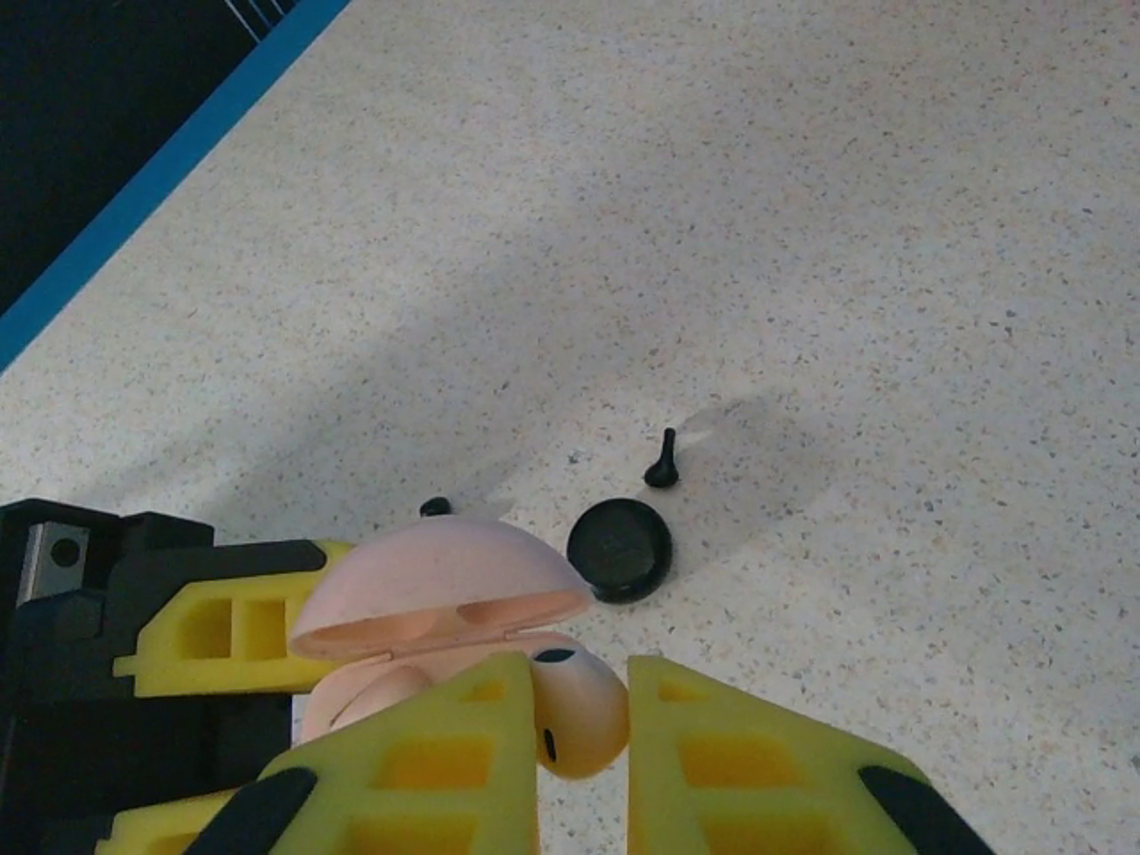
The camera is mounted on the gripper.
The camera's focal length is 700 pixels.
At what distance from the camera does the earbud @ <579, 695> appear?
8.5 cm
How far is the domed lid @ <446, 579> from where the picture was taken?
10.3 cm
